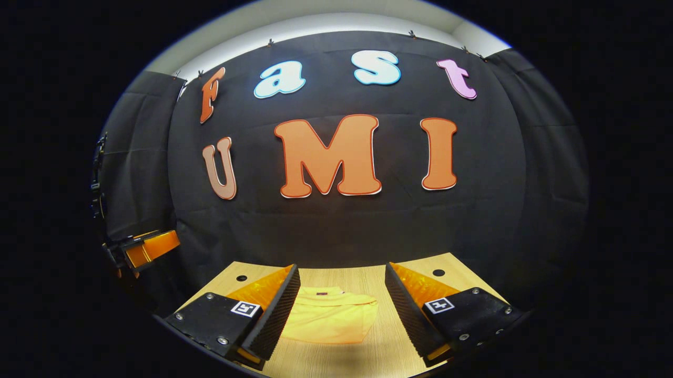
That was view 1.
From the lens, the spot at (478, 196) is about 52.6 cm away.
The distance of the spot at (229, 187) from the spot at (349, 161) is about 49.5 cm.
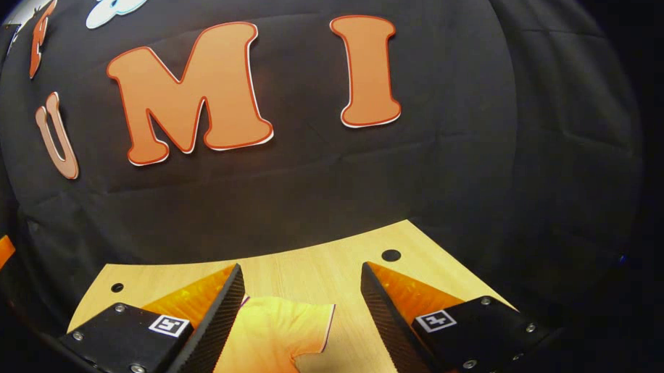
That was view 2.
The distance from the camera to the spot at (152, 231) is 49.0 cm.
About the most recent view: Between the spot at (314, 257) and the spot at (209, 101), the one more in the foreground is the spot at (209, 101).
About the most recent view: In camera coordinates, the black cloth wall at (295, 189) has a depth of 54.6 cm.
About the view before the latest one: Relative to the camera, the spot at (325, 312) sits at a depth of 39.3 cm.
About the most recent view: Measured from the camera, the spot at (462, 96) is 54.5 cm away.
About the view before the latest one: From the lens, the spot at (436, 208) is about 55.8 cm away.
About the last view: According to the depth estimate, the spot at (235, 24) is 32.7 cm from the camera.
